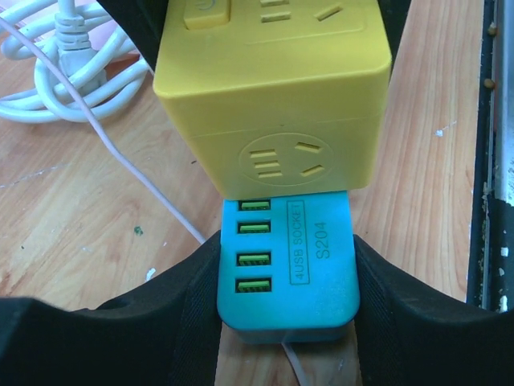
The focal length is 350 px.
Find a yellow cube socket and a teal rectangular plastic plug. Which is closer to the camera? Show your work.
Yellow cube socket: pixel (272, 76), depth ≈ 8.4 cm
Teal rectangular plastic plug: pixel (287, 285), depth ≈ 11.7 cm
Compare the depths: 8.4 < 11.7
Answer: yellow cube socket
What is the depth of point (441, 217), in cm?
16.2
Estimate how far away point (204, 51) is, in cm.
8.9
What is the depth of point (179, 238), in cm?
16.9
